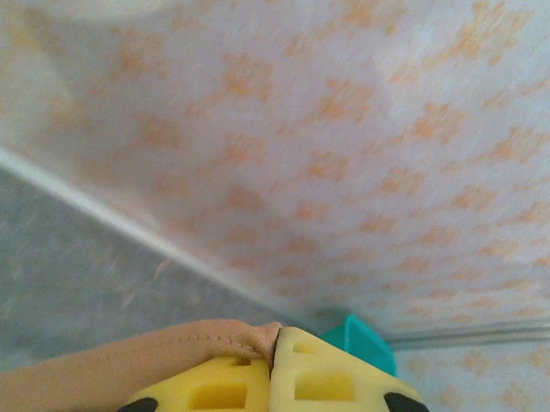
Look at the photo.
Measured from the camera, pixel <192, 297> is 59 cm away.
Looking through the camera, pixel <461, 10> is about 28 cm away.
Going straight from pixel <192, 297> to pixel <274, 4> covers 44 cm.
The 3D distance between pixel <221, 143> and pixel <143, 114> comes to 9 cm.
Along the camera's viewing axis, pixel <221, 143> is 41 cm out.
